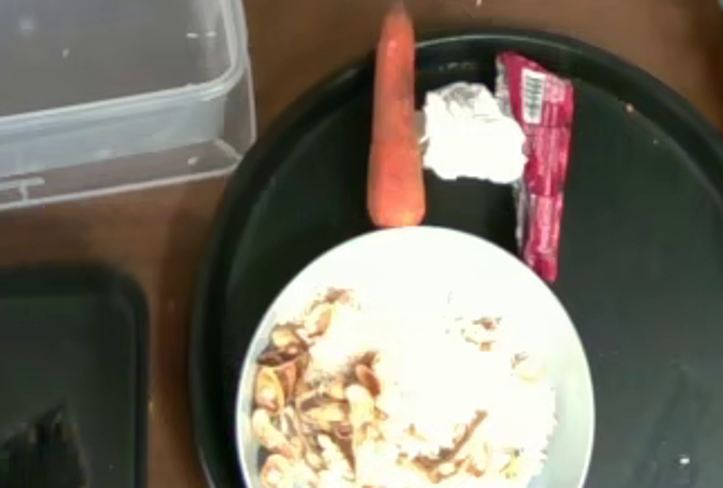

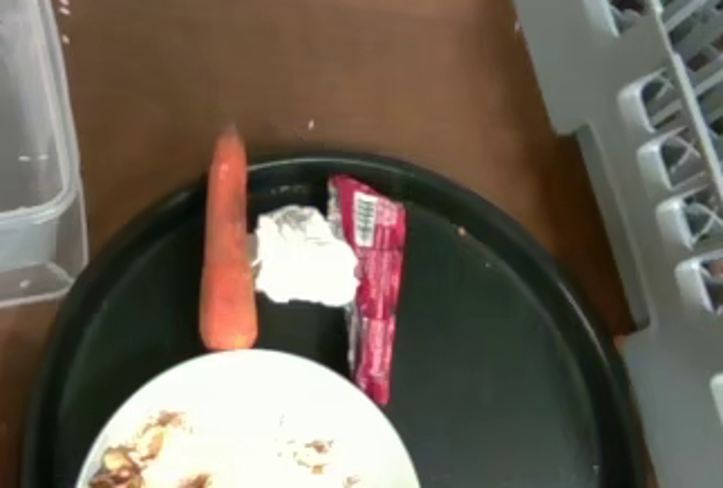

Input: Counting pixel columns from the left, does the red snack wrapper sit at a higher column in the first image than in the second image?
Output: yes
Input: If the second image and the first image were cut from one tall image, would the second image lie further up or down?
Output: up
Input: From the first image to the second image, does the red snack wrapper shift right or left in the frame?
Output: left
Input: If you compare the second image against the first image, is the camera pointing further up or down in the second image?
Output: up
